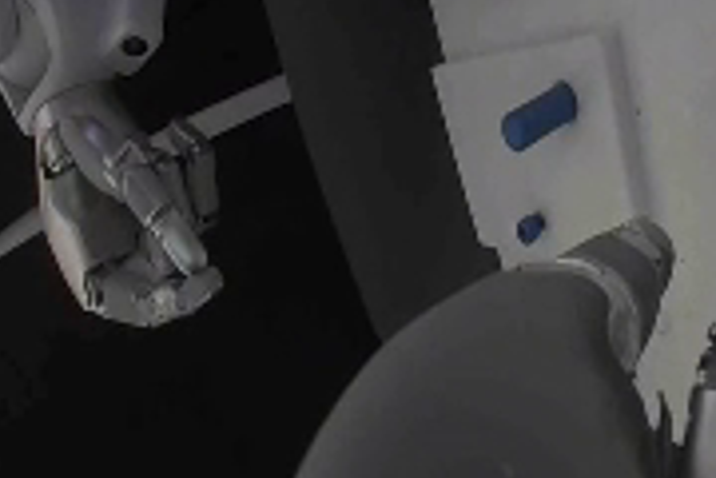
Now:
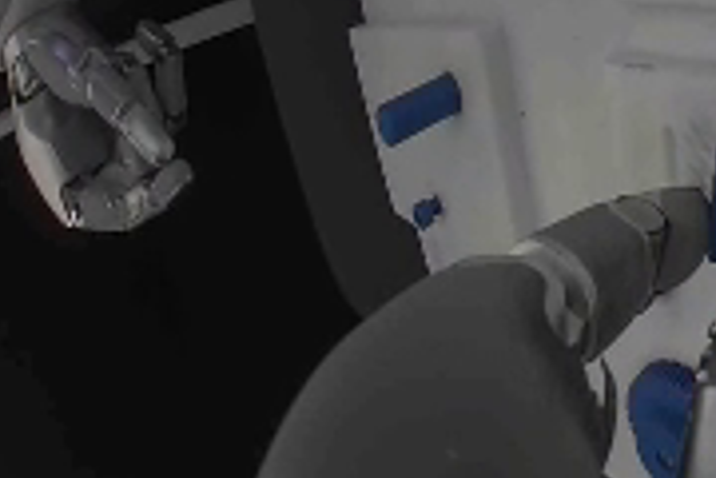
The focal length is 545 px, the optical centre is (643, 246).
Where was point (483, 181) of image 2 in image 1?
[600, 177]
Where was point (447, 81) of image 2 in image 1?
[562, 90]
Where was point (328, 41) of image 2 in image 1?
[386, 102]
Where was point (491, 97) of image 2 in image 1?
[611, 95]
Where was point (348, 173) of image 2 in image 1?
[410, 228]
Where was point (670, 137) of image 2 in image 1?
out of view
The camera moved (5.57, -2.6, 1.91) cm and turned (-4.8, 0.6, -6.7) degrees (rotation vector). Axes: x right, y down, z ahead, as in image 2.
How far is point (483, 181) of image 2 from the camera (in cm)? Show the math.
Same point in image 1: (600, 177)
Lens distortion: too large to triangulate
Estimated depth ≈ 24.9 cm
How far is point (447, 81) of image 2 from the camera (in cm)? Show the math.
Same point in image 1: (562, 90)
Lens distortion: too large to triangulate
Estimated depth ≈ 22.9 cm
